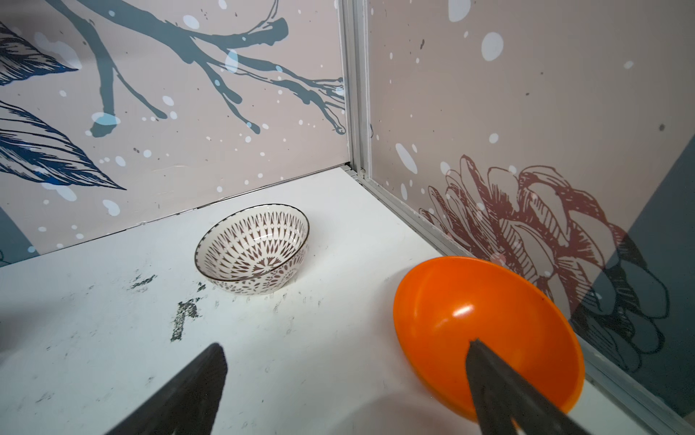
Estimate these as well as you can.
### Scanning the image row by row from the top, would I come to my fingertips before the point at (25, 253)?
No.

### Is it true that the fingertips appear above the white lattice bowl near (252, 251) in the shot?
No.

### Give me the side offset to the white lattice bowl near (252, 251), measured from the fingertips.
11 centimeters to the left.

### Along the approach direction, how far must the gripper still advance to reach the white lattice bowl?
18 centimeters.

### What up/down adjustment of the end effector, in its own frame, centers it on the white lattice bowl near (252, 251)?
8 centimeters down.

